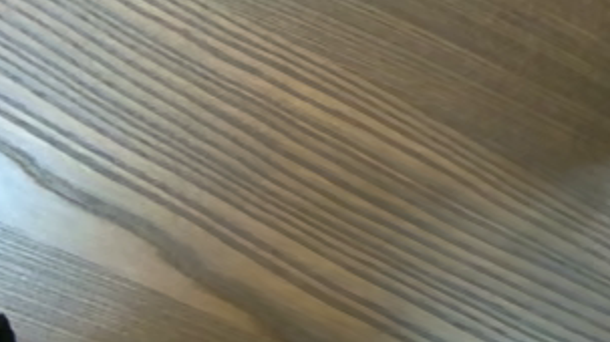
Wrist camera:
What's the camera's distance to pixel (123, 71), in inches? 12.8 in.
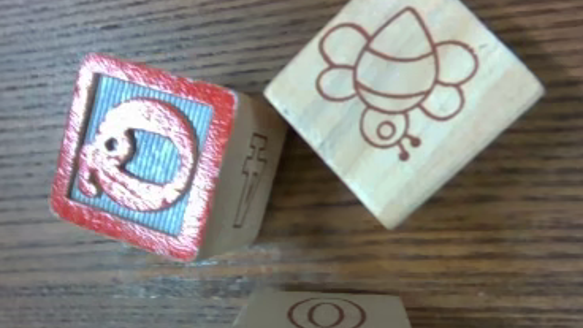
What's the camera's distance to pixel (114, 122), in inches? 3.5 in.
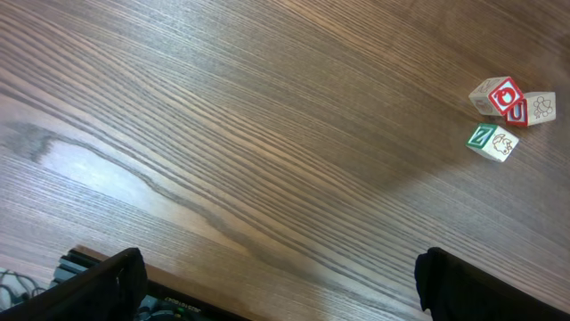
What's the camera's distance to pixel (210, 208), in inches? 13.5 in.
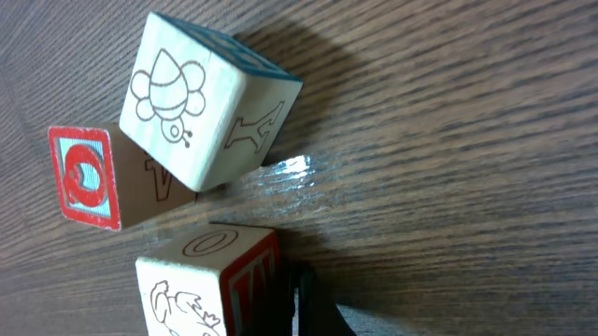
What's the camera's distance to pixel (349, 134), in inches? 3.3 in.
